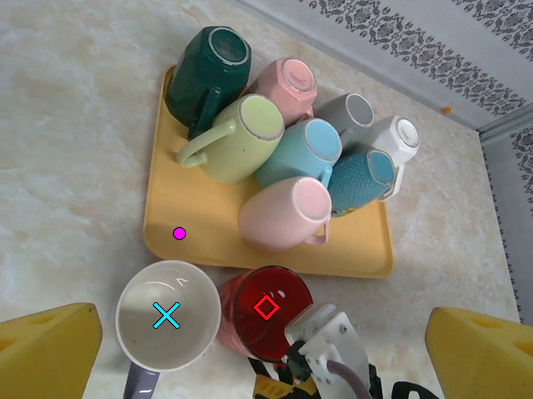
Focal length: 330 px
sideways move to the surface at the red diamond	0.4 cm to the right
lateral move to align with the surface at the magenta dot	9.6 cm to the left
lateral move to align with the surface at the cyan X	10.0 cm to the left
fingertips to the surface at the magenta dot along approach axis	25.2 cm
